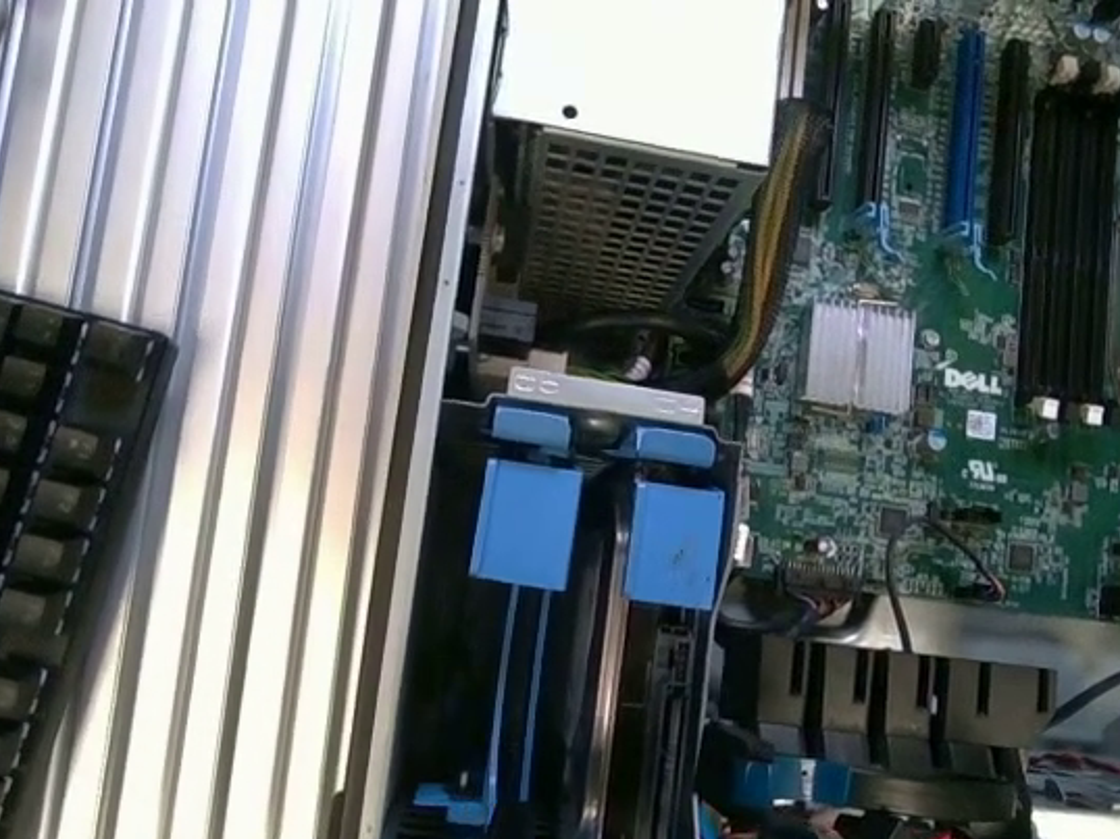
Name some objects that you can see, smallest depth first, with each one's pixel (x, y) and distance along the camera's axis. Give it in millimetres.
1. silver heat sink: [617, 225], 217 mm
2. silver heat sink: [860, 357], 323 mm
3. black memory slot: [873, 134], 334 mm
4. black memory slot: [829, 100], 336 mm
5. black memory slot: [1012, 105], 342 mm
6. black memory slot: [1044, 146], 351 mm
7. black memory slot: [1110, 130], 352 mm

